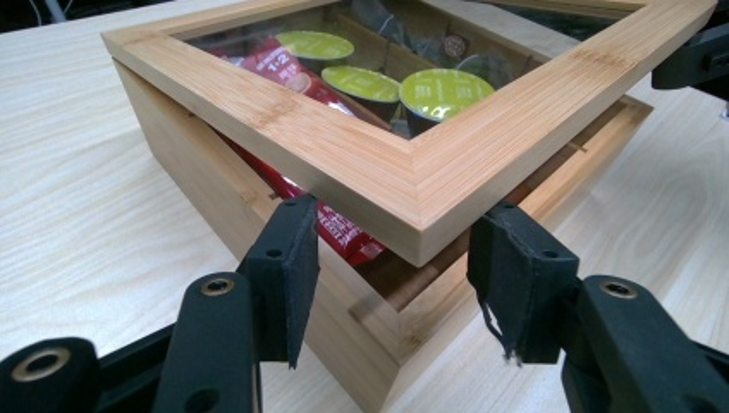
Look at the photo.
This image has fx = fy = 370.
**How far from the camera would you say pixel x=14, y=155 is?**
0.256 m

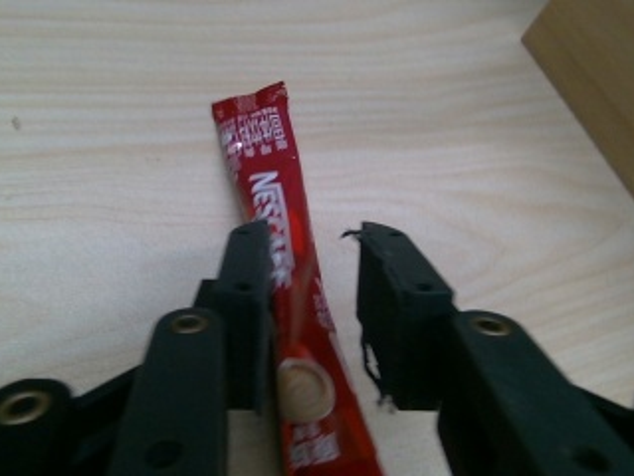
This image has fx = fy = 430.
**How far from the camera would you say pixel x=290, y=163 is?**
0.133 m

